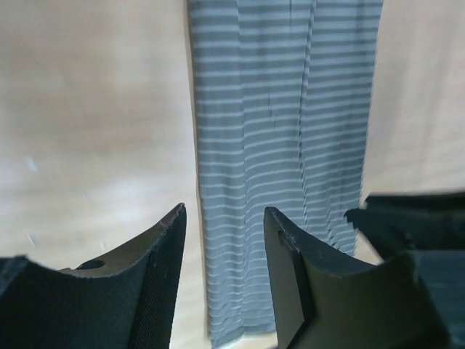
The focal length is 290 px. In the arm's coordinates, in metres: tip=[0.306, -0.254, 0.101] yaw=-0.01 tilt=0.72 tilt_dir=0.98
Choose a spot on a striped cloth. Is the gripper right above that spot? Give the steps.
Striped cloth: pixel (283, 68)
Spot straight below the gripper: (178, 169)
Error right in the picture ≈ 0.093 m
Error up in the picture ≈ 0.078 m
Picture right, in the arm's axes = (cos(yaw), sin(yaw)) = (cos(-0.01), sin(-0.01)) = (1.000, -0.010)
Picture up, in the arm's axes = (-sin(yaw), cos(yaw)) = (0.010, 1.000)
Move = error right · picture right + error up · picture up = 0.093 · (1.000, -0.010) + 0.078 · (0.010, 1.000) = (0.094, 0.077) m
New position = tip + move = (0.306, -0.254) + (0.094, 0.077) = (0.400, -0.177) m
Length of the move = √(0.094² + 0.077²) = 0.122 m
Lined up (within 0.02 m)? 0.122 ≥ 0.02, so no
